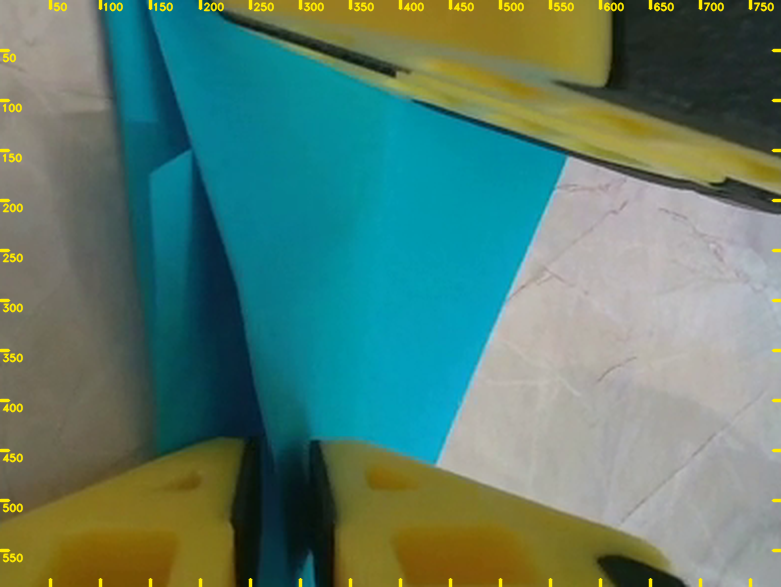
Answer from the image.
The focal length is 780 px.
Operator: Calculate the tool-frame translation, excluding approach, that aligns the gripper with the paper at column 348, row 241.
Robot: right by 0.009 m, up by 0.020 m
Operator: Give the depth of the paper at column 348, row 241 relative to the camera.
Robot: 0.104 m
